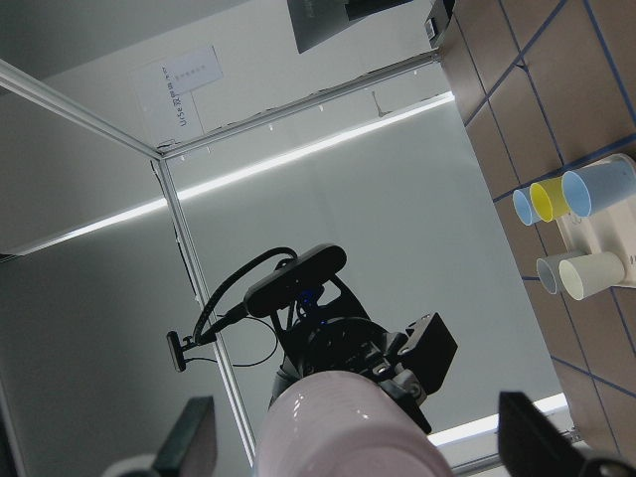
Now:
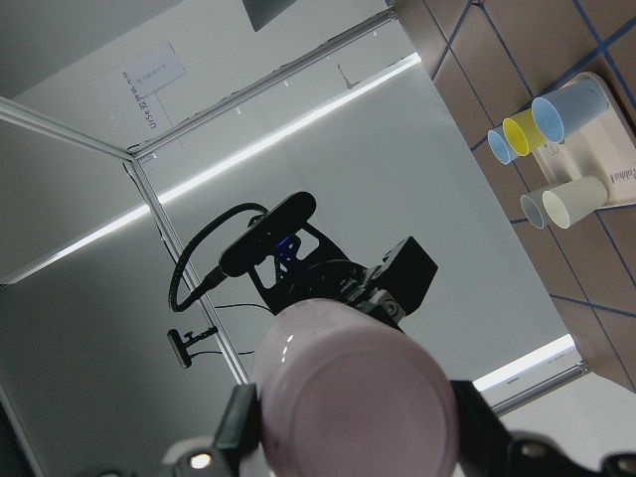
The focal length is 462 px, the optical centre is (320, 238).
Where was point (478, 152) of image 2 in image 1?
[500, 204]
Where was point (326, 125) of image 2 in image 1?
[352, 149]
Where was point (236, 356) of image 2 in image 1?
[230, 367]
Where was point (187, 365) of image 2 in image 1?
[181, 369]
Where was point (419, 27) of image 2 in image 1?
[460, 74]
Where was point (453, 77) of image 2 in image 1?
[486, 128]
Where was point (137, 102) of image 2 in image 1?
[171, 99]
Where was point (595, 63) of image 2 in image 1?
[631, 147]
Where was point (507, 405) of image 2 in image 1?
[492, 460]
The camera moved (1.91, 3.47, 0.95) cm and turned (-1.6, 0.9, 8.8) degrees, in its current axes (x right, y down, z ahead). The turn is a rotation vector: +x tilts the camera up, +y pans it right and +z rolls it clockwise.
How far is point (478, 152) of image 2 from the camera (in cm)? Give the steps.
Same point in image 1: (500, 204)
Lens distortion: small
Without the rotation = (500, 204) rotated by (1.6, -0.9, -8.8) degrees = (484, 165)
Disparity in y = 165 - 152 = 13 px
Pixels from centre = 165 - 238 = -73 px
Depth = (focal length * move down - pixels from centre * move ahead) / disparity = (462 * 3.47 - (-73) * 0.95) / 13 = (1603.14 - (-69.35)) / 13 = 1672.49 / 13 = 128.7 cm
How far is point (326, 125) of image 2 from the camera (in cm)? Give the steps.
Same point in image 1: (352, 149)
Lens distortion: small
Without the rotation = (352, 149) rotated by (1.6, -0.9, -8.8) degrees = (330, 132)
Disparity in y = 132 - 125 = 7 px, too small to triangulate
Estimated depth ≈ 256.2 cm
